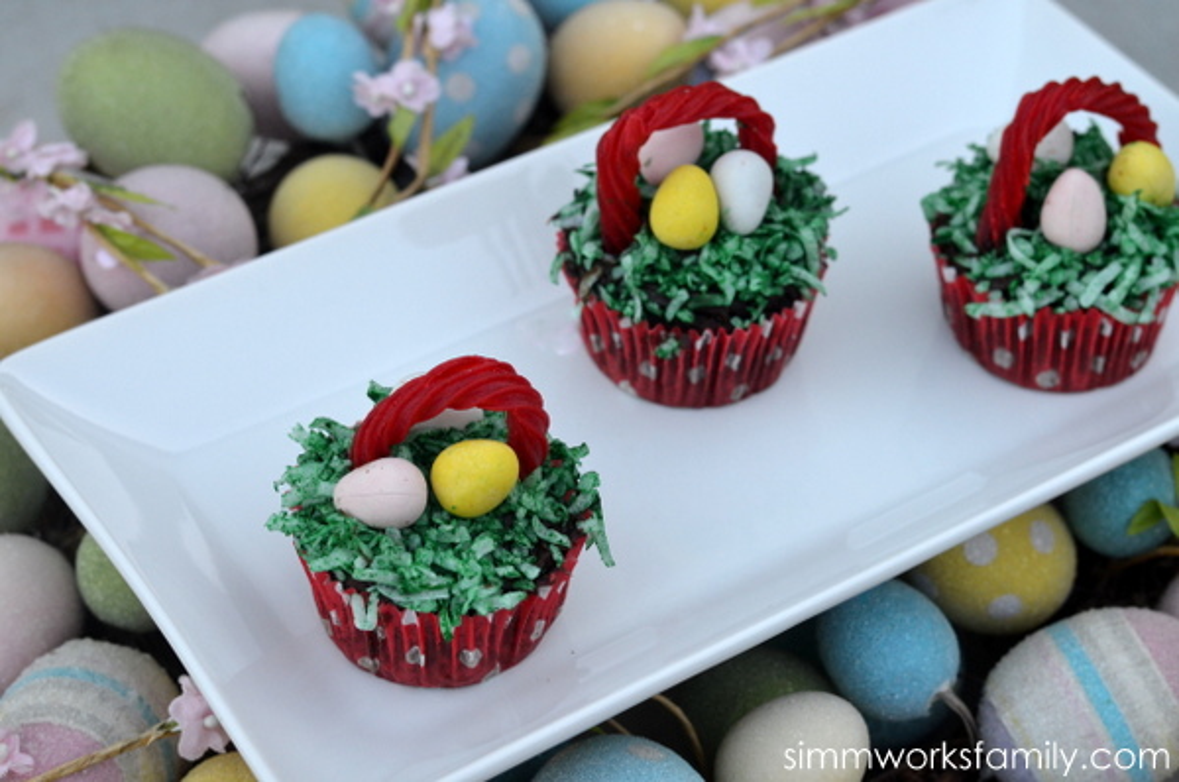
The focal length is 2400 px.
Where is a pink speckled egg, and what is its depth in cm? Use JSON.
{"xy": [177, 219], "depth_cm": 66.0}
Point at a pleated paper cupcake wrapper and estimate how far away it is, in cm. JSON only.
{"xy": [425, 639], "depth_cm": 53.9}
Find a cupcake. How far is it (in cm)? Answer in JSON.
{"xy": [441, 525], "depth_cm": 53.6}
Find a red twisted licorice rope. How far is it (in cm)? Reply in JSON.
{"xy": [458, 397], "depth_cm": 53.8}
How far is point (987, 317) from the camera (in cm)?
62.8
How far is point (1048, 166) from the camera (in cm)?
62.7
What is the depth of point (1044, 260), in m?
0.613
